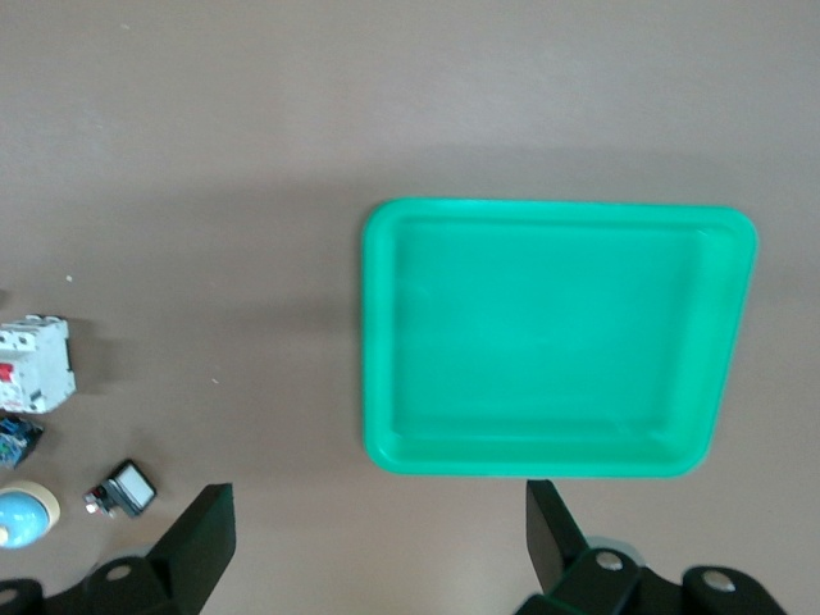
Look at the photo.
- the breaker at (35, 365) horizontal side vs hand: left
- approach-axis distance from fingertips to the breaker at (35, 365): 0.26 m
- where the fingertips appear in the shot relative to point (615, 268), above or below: below
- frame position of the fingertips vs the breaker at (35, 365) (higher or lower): lower
